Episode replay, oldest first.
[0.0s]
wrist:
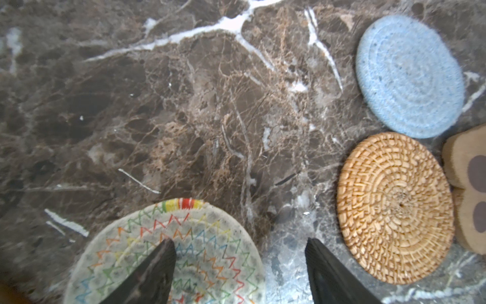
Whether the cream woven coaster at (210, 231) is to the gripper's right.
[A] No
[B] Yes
A
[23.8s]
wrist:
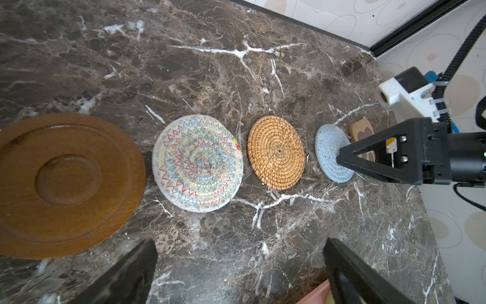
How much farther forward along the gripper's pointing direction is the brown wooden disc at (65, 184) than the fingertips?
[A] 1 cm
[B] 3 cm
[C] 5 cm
C
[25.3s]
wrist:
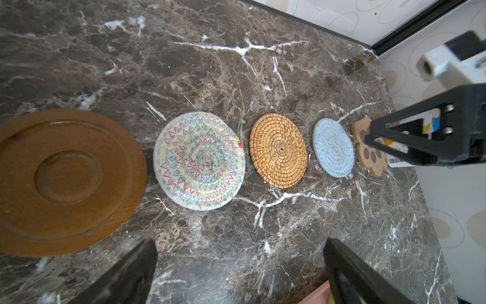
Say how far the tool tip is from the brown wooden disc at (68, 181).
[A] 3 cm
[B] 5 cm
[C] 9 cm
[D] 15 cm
D
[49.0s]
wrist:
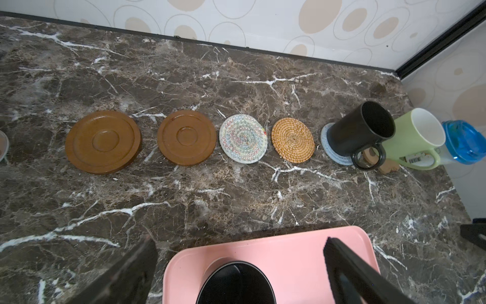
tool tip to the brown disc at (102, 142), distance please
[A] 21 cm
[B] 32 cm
B
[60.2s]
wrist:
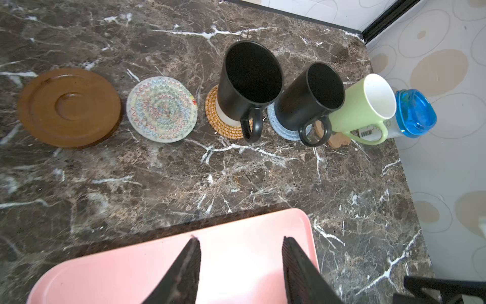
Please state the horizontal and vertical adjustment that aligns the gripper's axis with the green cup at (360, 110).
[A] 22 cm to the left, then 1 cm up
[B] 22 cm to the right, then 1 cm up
B
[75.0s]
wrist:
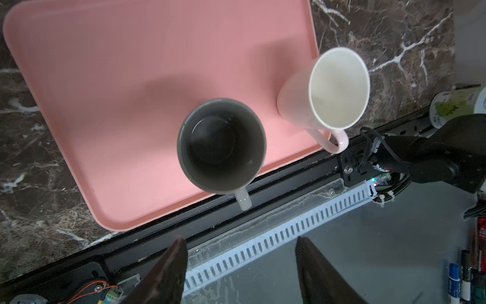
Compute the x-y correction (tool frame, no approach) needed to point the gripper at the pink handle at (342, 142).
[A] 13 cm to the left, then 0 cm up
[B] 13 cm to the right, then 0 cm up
B
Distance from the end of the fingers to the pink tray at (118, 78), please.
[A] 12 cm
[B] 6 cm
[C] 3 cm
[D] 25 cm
D
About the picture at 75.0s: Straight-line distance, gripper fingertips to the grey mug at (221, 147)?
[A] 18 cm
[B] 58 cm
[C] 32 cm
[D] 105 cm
A
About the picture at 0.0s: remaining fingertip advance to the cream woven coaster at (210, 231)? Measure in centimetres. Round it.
1 cm
